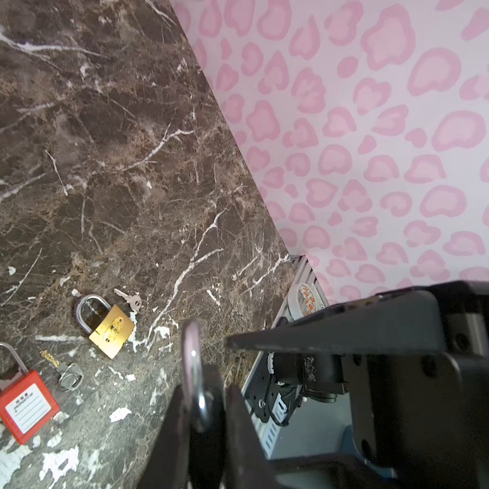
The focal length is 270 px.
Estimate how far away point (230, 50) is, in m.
0.625
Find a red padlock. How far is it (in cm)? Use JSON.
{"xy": [26, 406], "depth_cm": 25.3}
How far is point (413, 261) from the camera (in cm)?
63.9
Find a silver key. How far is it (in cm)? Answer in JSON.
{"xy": [135, 302], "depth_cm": 37.3}
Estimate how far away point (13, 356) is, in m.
0.262
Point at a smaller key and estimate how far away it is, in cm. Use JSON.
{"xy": [70, 372], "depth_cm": 30.1}
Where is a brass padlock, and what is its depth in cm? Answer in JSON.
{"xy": [113, 330], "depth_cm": 32.8}
